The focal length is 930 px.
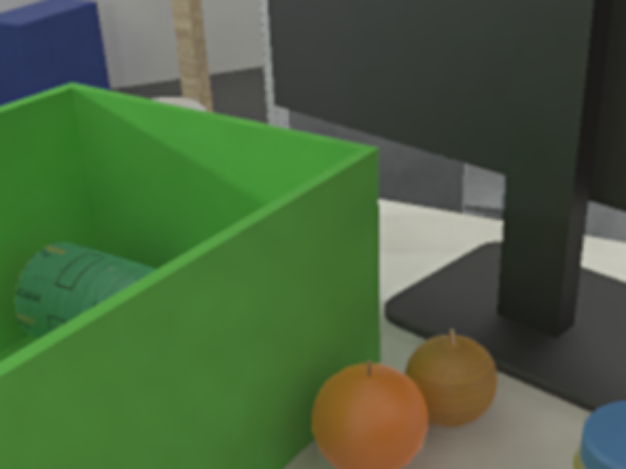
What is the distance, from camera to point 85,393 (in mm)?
412

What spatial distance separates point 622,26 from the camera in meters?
0.59

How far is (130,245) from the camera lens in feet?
2.43

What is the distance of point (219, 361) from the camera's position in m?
0.49
